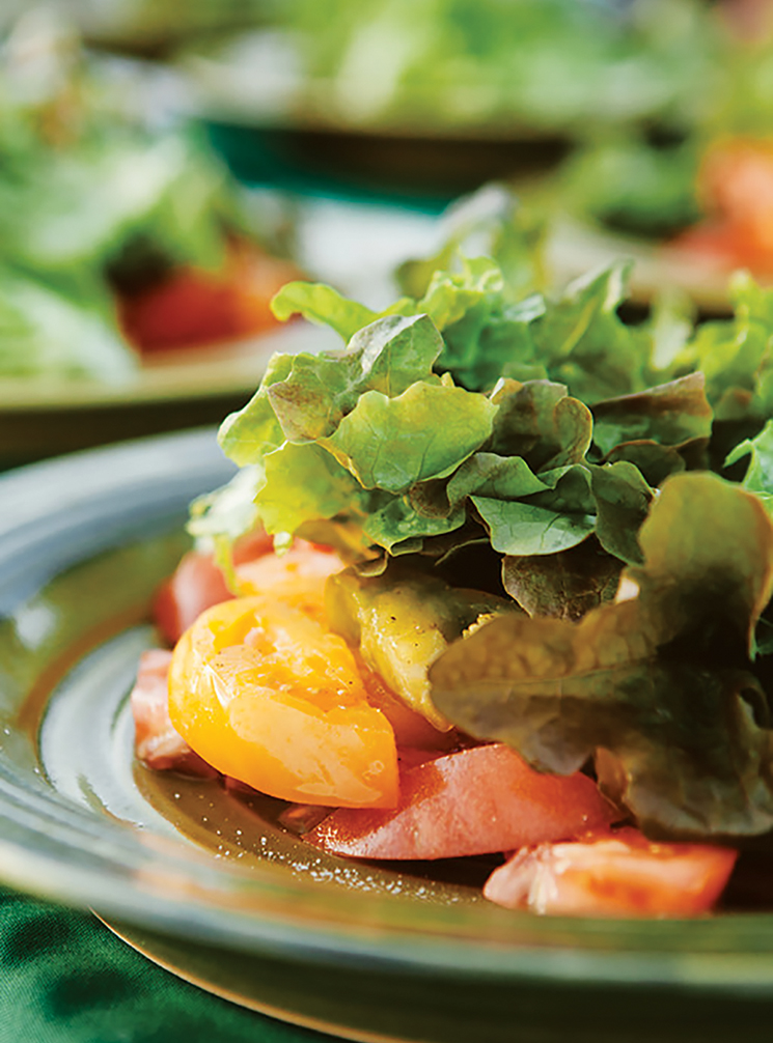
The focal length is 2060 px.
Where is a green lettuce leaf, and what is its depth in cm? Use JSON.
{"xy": [411, 435], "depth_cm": 41.5}
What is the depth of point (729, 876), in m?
0.385
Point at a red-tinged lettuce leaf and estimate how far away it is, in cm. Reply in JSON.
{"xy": [354, 375], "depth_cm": 42.2}
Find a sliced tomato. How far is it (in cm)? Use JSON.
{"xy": [469, 810], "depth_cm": 40.3}
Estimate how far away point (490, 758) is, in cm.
40.7
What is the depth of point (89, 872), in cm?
34.8
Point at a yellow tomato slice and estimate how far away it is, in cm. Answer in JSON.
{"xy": [281, 707], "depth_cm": 41.3}
